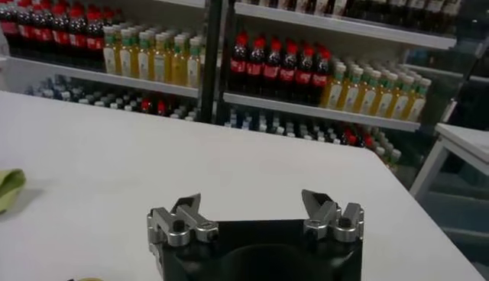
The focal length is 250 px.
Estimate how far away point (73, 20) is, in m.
1.030
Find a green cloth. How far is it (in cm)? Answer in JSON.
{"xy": [12, 178], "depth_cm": 34.2}
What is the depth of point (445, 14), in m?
0.967
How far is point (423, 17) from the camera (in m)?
0.983
